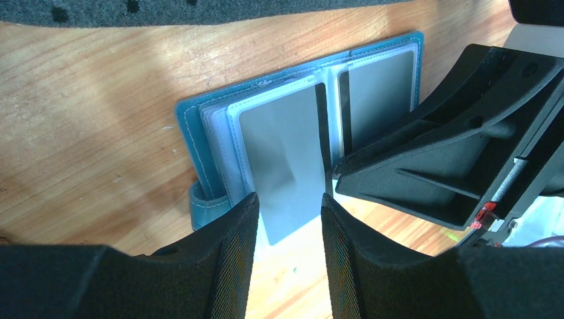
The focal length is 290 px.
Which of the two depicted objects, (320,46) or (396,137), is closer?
(320,46)

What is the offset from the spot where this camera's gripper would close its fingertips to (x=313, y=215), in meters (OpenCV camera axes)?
(0.018, 0.016, 0.036)

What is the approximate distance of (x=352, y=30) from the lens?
0.530 ft

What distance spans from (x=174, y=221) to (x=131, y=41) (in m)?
0.09

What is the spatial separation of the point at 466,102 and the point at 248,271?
0.16 m

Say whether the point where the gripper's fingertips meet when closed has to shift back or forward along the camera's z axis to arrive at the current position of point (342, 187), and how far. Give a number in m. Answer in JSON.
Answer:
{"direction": "forward", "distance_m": 0.020}

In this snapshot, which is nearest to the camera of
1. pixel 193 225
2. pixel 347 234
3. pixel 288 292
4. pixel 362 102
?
pixel 347 234

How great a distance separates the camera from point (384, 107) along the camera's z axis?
0.603 feet

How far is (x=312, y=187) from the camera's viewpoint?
6.90 inches

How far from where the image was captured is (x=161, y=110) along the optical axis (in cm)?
12.8

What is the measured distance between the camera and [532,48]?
0.16 m

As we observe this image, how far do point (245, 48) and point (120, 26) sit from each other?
0.176 ft

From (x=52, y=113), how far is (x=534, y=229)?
609 mm

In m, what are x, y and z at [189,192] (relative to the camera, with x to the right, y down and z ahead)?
(-0.050, 0.015, 0.146)

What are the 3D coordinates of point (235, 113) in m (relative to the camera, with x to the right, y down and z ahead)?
(-0.023, -0.022, 0.130)

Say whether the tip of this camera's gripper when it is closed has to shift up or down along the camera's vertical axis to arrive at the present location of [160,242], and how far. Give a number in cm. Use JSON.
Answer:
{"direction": "down", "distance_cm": 2.5}

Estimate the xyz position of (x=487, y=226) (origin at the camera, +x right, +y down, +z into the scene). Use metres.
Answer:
(0.118, 0.038, 0.167)

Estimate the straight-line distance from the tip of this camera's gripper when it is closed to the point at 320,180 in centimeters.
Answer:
3.5

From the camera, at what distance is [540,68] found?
13.5cm

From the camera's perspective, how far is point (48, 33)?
0.10 metres

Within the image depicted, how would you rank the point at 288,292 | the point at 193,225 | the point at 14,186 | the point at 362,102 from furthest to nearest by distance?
the point at 288,292
the point at 362,102
the point at 193,225
the point at 14,186

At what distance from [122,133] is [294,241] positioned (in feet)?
0.43

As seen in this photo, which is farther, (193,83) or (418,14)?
(418,14)

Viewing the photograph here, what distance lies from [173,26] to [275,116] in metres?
0.06

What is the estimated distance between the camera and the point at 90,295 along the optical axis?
0.03m

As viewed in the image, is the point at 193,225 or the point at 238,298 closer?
the point at 238,298

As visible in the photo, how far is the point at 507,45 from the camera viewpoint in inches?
6.91
